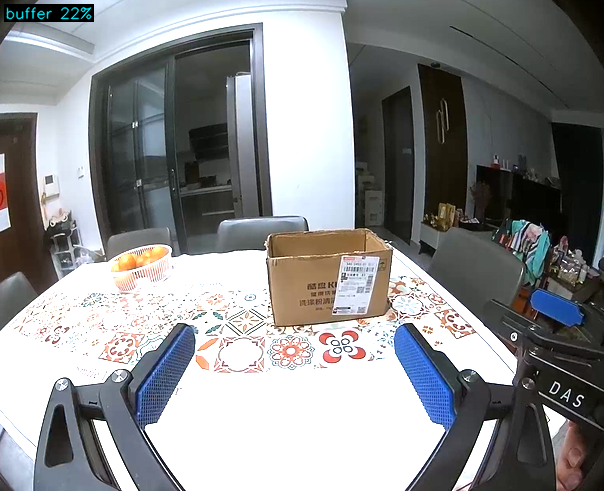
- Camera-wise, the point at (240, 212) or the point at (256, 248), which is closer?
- The point at (256, 248)
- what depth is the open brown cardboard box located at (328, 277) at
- 43 centimeters
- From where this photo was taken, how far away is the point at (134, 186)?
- 161 centimeters
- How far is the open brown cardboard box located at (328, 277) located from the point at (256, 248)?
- 54 centimeters
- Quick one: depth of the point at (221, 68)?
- 217 centimeters
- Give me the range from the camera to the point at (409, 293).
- 56 centimeters
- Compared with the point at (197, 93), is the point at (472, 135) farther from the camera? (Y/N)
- N
